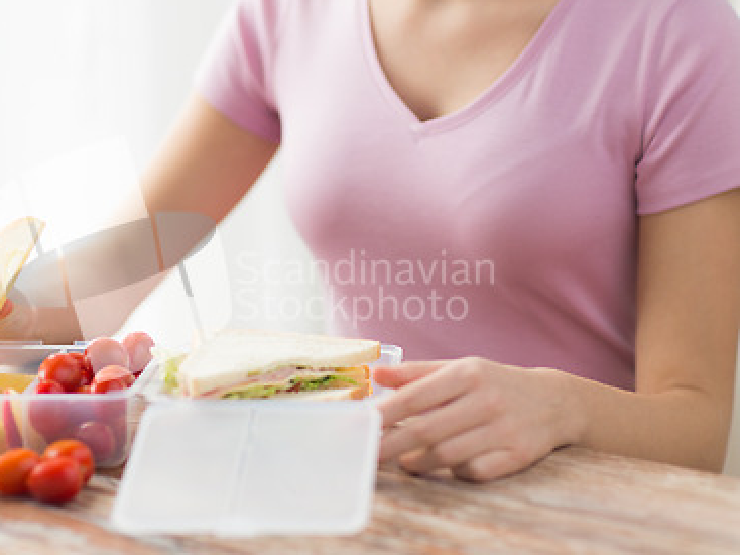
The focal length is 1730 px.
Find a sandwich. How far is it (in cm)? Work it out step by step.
Position in the image: (275, 368)
Edges: (164, 368), (378, 358)
Apparent size = √((378 − 164)² + (368 − 358)²) = 214 px
Physical size ≈ 12.7 cm
Depth = focal length × physical size / apparent size = 1730 × 12.7 / 214 = 102.7 cm
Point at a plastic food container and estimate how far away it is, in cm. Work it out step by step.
Position in the image: (251, 465)
Edges: (124, 475), (378, 453)
Apparent size = √((378 − 124)² + (475 − 453)²) = 255 px
Physical size ≈ 14.1 cm
Depth = focal length × physical size / apparent size = 1730 × 14.1 / 255 = 95.7 cm
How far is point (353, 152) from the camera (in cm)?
138.1
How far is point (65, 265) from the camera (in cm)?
139.8
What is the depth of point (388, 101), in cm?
137.1
